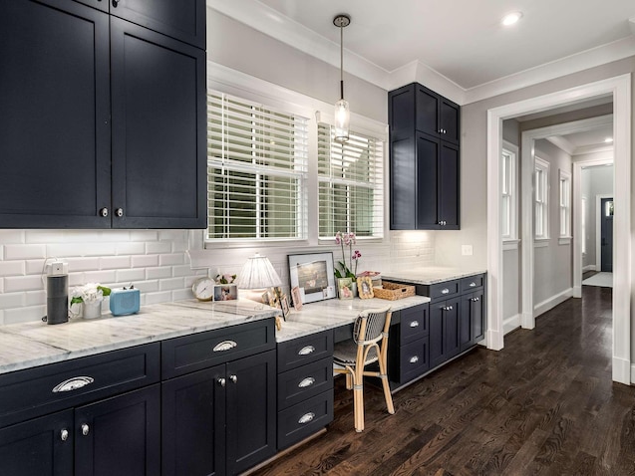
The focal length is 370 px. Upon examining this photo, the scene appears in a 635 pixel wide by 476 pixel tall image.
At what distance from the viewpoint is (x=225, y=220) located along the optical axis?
265cm

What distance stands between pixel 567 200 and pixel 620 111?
4.43 m

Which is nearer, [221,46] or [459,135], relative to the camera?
[221,46]

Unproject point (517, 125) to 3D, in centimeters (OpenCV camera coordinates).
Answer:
(282, -158, 513)

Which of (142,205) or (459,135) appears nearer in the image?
(142,205)

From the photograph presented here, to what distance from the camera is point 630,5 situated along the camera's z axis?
2755 millimetres

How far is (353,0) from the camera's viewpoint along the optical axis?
264 cm

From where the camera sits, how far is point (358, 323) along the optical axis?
246cm

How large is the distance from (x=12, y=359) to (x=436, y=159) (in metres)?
3.90

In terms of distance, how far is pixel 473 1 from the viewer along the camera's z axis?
2.68 m

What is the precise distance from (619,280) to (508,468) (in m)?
2.28

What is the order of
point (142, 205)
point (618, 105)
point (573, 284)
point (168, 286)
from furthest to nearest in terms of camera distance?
point (573, 284), point (618, 105), point (168, 286), point (142, 205)

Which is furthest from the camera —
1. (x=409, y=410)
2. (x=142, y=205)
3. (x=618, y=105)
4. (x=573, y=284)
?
(x=573, y=284)

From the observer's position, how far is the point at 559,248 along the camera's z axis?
662cm

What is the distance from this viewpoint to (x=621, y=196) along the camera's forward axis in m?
3.33

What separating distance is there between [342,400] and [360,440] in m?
0.58

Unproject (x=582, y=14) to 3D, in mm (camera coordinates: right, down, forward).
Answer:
(2078, -1754, 2859)

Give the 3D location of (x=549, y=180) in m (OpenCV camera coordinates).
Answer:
(3.99, -0.98, 6.26)

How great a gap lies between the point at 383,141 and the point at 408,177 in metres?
0.48

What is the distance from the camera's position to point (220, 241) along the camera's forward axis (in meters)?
2.54

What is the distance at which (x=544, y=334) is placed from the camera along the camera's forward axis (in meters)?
4.85

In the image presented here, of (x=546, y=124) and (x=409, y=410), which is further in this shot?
(x=546, y=124)

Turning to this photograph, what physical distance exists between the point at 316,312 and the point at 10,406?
5.95ft
